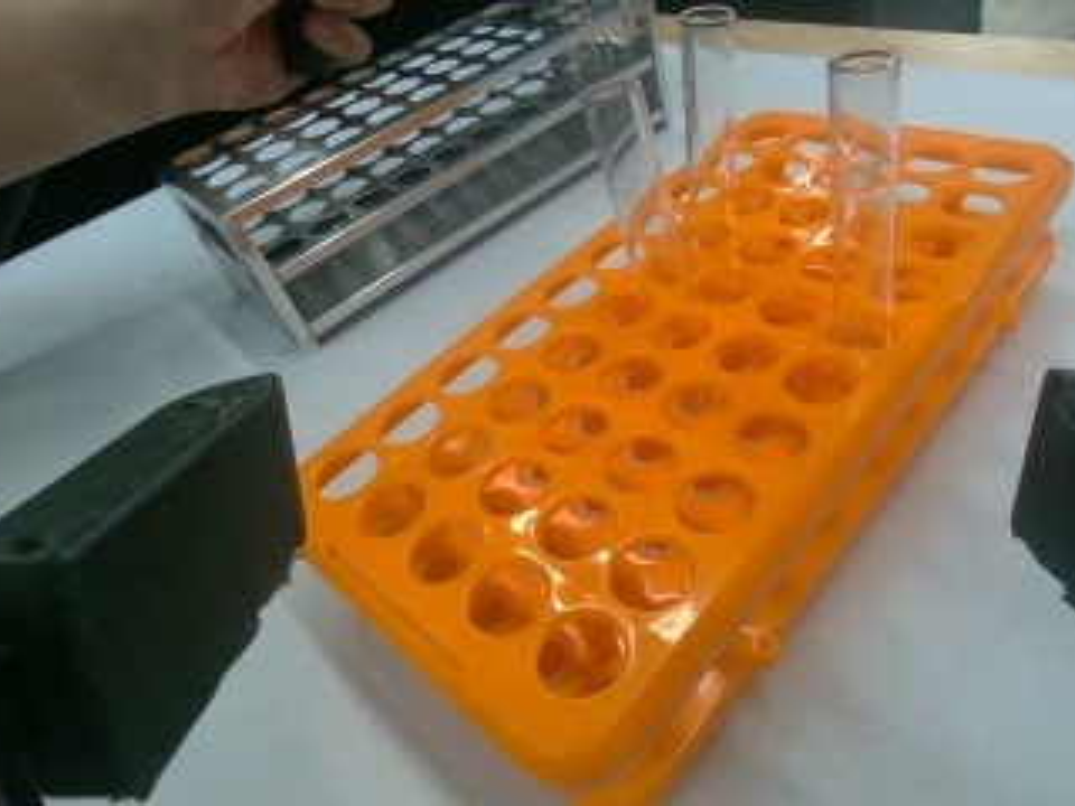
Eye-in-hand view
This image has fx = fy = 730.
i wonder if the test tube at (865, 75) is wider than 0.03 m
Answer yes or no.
no

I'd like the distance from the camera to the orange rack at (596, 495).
roughly 0.173 m

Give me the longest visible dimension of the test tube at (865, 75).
roughly 0.071 m

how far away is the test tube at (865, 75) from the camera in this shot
roughly 0.153 m

